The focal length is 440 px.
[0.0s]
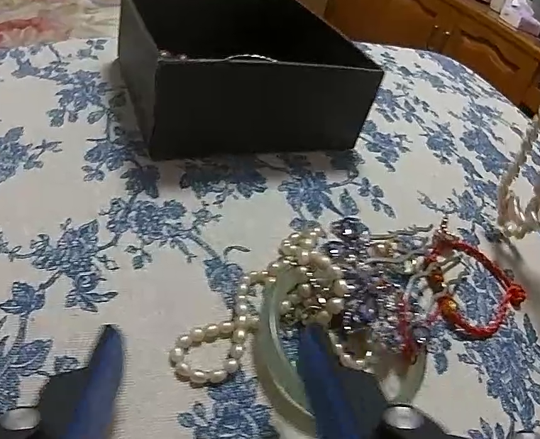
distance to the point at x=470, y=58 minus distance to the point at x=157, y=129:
113.0 cm.
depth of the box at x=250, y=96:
20.6 cm.
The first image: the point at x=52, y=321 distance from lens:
14.0 cm.
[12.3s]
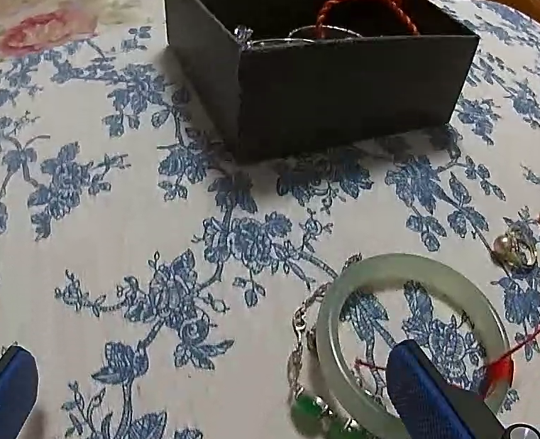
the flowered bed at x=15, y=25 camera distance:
90.3 cm.
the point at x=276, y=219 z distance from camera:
17.1 cm.
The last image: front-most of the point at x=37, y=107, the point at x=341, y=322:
The point at x=341, y=322.
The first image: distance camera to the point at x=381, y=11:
160.5 cm.
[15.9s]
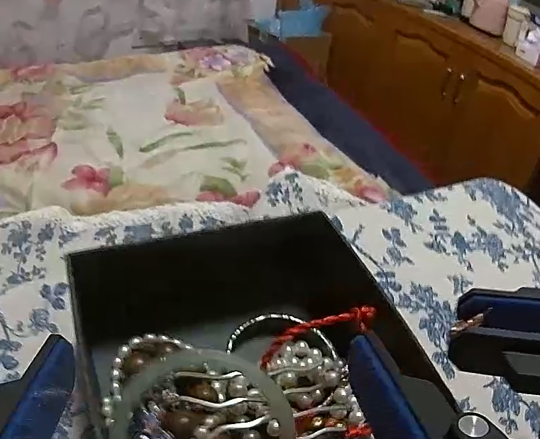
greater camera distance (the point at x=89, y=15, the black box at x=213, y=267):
The point at x=89, y=15.
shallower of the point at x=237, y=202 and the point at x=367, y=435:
The point at x=367, y=435.
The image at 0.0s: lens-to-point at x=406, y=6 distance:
149.8 cm.
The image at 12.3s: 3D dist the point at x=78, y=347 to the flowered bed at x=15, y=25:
111.1 cm.
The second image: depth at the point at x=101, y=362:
12.5 cm.
